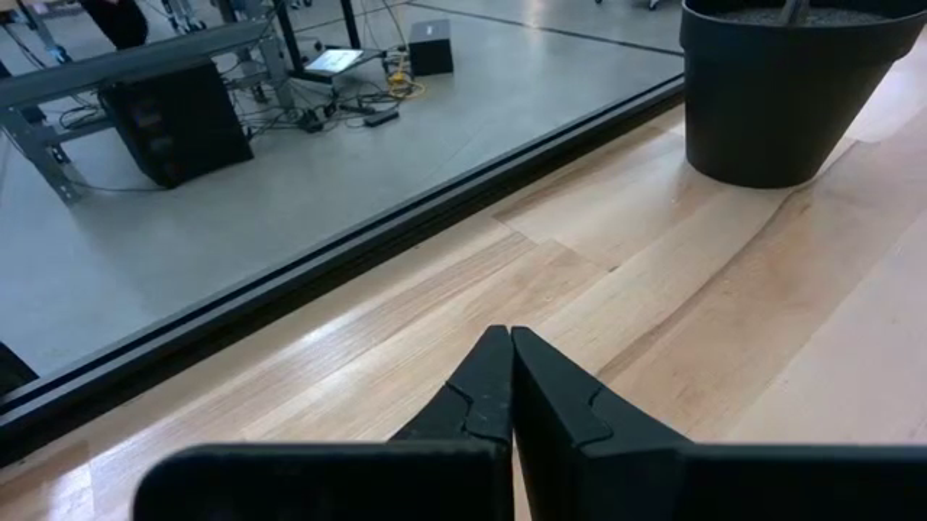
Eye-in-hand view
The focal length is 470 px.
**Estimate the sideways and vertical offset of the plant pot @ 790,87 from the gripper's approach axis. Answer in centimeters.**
It's 15.8 centimetres right and 6.0 centimetres up in the gripper's frame.

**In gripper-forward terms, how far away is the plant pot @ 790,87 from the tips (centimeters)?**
16.4 centimetres.

